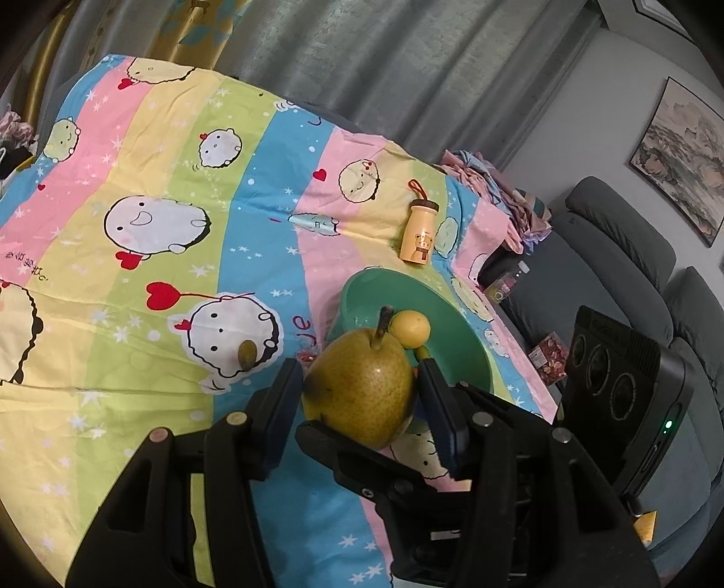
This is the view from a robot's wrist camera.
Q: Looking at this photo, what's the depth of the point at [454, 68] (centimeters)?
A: 79.2 cm
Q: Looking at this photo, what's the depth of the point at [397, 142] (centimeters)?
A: 97.8 cm
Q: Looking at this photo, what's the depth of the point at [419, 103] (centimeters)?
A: 87.2 cm
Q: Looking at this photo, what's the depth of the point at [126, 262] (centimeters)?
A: 23.0 cm
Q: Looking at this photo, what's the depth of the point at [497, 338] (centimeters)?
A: 60.0 cm
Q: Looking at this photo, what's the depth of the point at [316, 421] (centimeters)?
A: 10.1 cm
